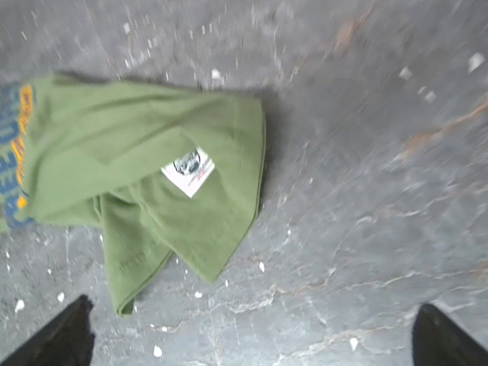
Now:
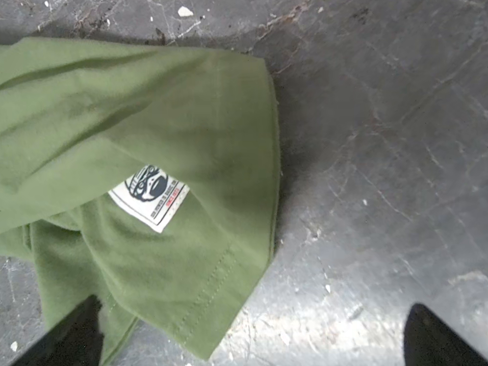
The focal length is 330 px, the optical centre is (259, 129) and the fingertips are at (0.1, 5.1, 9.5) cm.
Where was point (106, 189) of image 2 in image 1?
[162, 166]
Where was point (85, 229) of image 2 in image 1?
[142, 194]
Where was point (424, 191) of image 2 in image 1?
[341, 173]
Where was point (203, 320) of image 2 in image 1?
[211, 255]
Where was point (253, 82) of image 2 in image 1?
[255, 110]
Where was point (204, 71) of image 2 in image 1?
[228, 102]
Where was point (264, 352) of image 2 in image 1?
[248, 278]
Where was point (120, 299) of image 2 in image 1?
[162, 237]
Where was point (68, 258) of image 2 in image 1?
[124, 218]
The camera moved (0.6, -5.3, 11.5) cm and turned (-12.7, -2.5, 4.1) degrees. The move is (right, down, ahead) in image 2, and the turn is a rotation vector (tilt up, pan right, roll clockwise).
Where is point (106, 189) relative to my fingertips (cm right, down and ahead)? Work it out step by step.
Same point in image 1: (162, 166)
Lens distortion: small
Without the rotation = (162, 166) rotated by (12.7, 2.5, -4.1) degrees = (178, 99)
Disparity in y = 99 − 189 = -90 px
Pixels from centre = 99 − 129 = -30 px
Depth = (focal length × move down − pixels from centre × move ahead) ÷ disparity = (330 × (-5.3) − (-30) × 11.5) ÷ (-90) = (-1749 − (-345)) ÷ (-90) = -1404 ÷ (-90) = 15.6 cm
Right of the camera ≈ -7.2 cm
Down from the camera ≈ 2.6 cm
Offset = (right, down, depth) − fingertips = (-7.2, 2.6, 15.6) − (0.1, 5.1, 9.5) = (-7.3, -2.5, 6.1) cm
Is that point where the fingertips would close? no
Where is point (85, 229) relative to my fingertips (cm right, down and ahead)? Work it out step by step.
Same point in image 1: (142, 194)
Lens distortion: small
Without the rotation = (142, 194) rotated by (12.7, 2.5, -4.1) degrees = (162, 127)
Disparity in y = 127 − 229 = -102 px
Pixels from centre = 127 − 129 = -2 px
Depth = (focal length × move down − pixels from centre × move ahead) ÷ disparity = (330 × (-5.3) − (-2) × 11.5) ÷ (-102) = (-1749 − (-23)) ÷ (-102) = -1726 ÷ (-102) = 16.9 cm
Right of the camera ≈ -8.9 cm
Down from the camera ≈ 4.8 cm
Offset = (right, down, depth) − fingertips = (-8.9, 4.8, 16.9) − (0.1, 5.1, 9.5) = (-9.0, -0.3, 7.4) cm
Is that point where the fingertips would close? no
